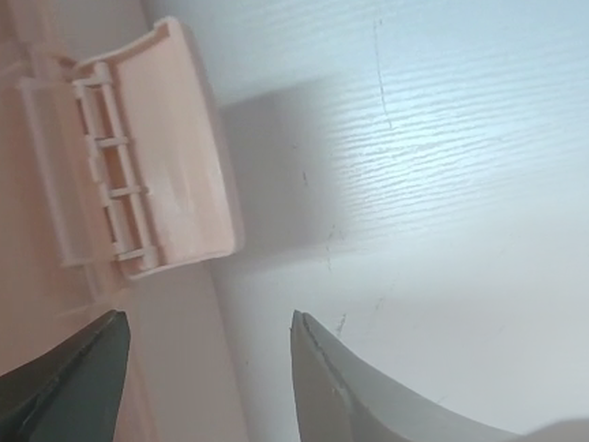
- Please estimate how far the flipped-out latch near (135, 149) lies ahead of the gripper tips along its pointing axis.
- 3.1 in
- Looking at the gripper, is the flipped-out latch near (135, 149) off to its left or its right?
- left
